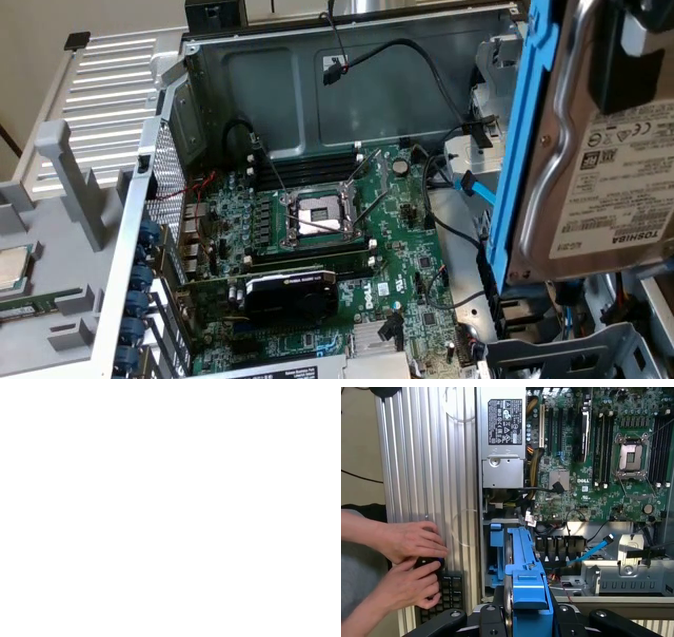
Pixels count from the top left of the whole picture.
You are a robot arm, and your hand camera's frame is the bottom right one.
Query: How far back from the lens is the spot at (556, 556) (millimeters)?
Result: 410 millimeters
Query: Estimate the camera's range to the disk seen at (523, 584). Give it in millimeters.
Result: 100 millimeters
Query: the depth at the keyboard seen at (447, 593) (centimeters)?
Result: 50 centimeters
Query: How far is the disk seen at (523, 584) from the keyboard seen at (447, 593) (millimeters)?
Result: 455 millimeters
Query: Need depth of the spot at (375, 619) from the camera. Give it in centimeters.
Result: 40 centimeters
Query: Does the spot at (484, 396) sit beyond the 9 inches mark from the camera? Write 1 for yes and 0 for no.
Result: 1
